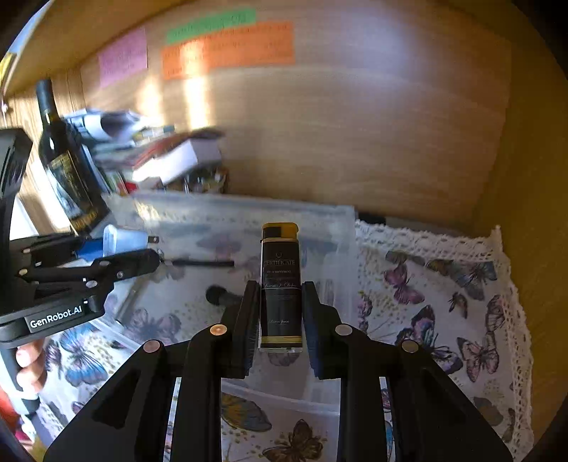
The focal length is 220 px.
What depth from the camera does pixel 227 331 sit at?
75 millimetres

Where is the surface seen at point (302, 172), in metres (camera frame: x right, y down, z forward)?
(0.034, -0.092, 0.308)

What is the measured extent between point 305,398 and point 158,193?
25.5 cm

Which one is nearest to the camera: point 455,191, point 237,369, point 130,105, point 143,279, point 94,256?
point 237,369

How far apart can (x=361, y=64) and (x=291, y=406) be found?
1.142 feet

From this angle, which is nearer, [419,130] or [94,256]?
[94,256]

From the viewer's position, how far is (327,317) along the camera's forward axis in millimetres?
85

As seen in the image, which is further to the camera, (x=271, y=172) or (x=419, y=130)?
(x=271, y=172)

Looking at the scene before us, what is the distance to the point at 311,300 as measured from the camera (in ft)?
0.320

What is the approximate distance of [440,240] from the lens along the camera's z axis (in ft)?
0.763

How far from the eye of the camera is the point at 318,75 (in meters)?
0.213

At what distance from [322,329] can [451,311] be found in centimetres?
19.8

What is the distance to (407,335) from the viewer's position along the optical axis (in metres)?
0.164

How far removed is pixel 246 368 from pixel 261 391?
0.343ft

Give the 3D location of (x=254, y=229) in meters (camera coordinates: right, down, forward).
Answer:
(-0.031, -0.008, 0.276)

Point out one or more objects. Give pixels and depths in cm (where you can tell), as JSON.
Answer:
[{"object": "adapter", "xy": [124, 240], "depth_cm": 14.4}, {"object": "butterfly-print cloth", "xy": [443, 313], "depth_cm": 17.2}, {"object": "dark cylinder", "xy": [222, 296], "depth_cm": 18.1}, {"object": "black pen-like stick", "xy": [202, 263], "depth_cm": 23.5}, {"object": "dark wine bottle", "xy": [61, 160]}]

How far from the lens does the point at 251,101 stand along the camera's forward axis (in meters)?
0.254

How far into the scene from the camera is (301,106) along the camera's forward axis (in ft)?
0.808
